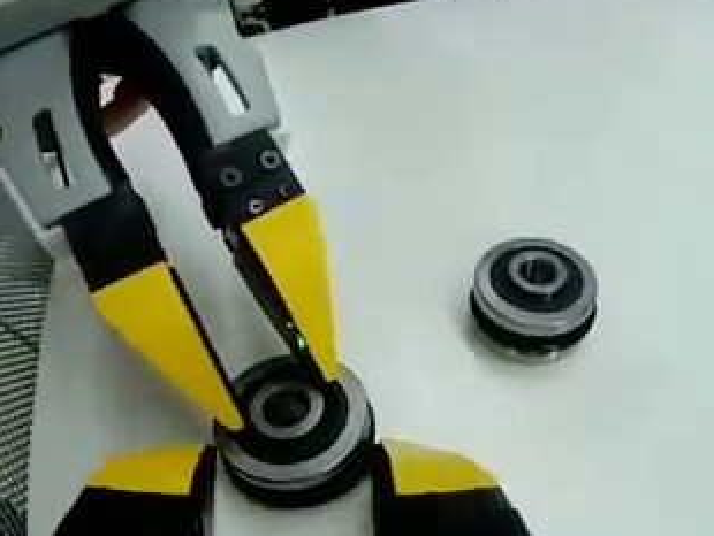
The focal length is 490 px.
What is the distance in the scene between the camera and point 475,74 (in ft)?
1.120

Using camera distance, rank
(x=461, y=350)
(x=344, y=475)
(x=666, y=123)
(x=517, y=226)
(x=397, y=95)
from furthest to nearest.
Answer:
(x=397, y=95)
(x=666, y=123)
(x=517, y=226)
(x=461, y=350)
(x=344, y=475)

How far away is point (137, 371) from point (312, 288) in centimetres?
8.2

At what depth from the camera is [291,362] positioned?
0.440 feet

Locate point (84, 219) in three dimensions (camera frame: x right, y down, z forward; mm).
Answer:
(-67, -11, 107)

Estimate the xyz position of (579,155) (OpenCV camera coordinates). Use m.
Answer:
(0.120, -0.056, 0.236)

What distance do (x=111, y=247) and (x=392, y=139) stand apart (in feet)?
0.639

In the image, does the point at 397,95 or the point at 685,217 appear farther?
the point at 397,95

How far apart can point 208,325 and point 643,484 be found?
0.155 metres

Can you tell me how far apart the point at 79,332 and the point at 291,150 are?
15.8 cm

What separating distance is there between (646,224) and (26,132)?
0.232 m

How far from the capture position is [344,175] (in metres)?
0.247

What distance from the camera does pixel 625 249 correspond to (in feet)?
0.587

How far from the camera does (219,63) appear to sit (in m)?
0.129

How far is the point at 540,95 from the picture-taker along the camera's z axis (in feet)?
0.990

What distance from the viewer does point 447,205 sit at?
215 millimetres

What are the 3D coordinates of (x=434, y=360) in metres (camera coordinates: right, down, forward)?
(0.025, 0.029, 0.152)

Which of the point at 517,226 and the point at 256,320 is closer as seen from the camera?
the point at 256,320

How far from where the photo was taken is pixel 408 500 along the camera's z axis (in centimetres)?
8.2

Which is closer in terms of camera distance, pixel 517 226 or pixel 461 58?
pixel 517 226

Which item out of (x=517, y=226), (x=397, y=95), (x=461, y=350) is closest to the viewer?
(x=461, y=350)

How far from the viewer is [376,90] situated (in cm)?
33.4

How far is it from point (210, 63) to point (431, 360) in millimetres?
114
